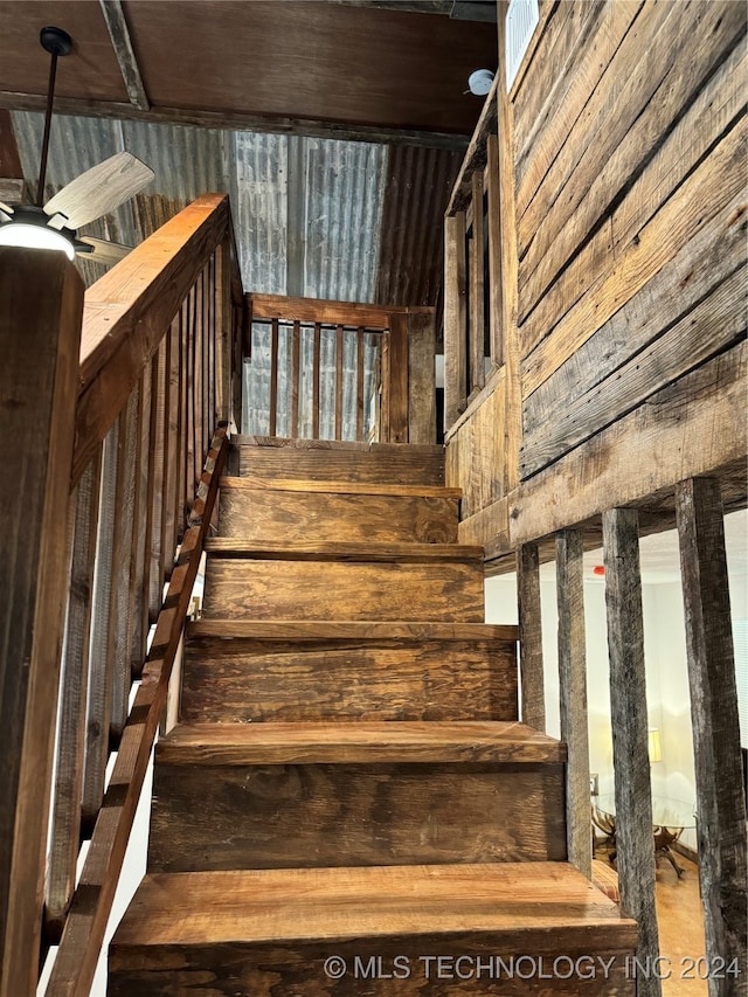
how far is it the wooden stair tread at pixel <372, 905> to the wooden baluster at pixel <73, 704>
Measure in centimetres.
64.3
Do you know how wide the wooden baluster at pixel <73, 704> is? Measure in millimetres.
38
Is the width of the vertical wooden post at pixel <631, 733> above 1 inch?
yes
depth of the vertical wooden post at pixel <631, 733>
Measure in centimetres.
158.0
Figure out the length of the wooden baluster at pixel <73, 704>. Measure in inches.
29.9
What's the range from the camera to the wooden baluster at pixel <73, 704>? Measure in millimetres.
1364
